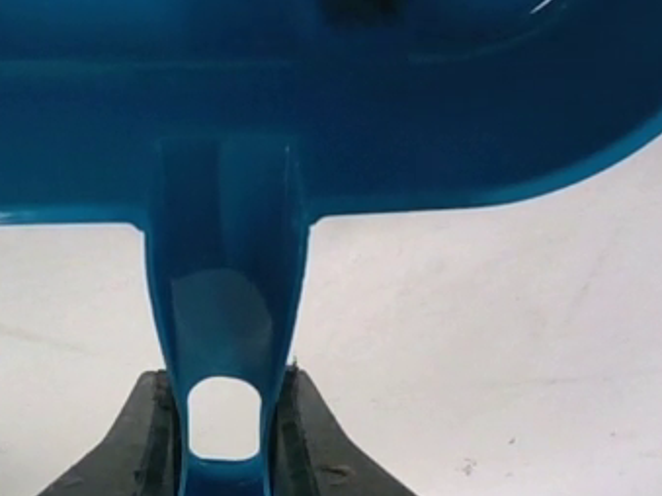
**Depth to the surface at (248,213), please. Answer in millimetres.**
The surface at (248,213) sits about 109 mm away.

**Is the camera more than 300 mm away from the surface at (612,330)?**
no

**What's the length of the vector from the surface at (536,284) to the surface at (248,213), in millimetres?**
About 120 mm apart.

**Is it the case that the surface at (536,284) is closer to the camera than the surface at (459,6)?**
no

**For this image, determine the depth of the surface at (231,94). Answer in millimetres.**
Roughly 112 mm from the viewpoint.

